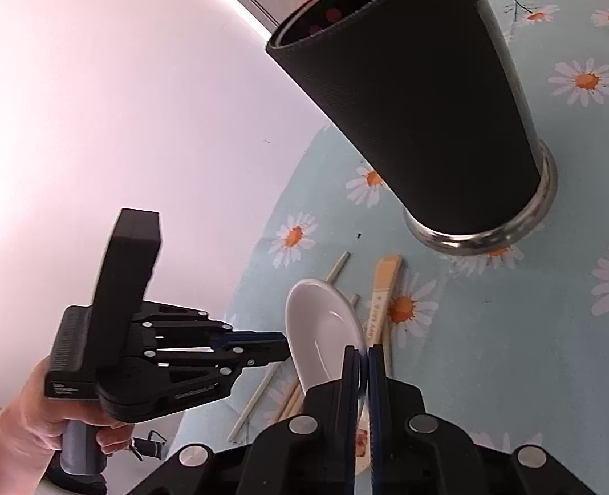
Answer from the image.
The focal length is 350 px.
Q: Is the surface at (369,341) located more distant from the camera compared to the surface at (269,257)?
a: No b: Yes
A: a
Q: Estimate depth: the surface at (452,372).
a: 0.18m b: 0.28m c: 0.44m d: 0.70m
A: a
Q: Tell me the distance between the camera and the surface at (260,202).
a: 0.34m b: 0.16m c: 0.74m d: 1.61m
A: d
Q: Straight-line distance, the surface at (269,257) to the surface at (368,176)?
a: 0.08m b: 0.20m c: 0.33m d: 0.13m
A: d
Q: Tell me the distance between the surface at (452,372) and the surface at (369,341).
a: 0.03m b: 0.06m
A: b
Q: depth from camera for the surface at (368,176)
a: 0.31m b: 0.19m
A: a
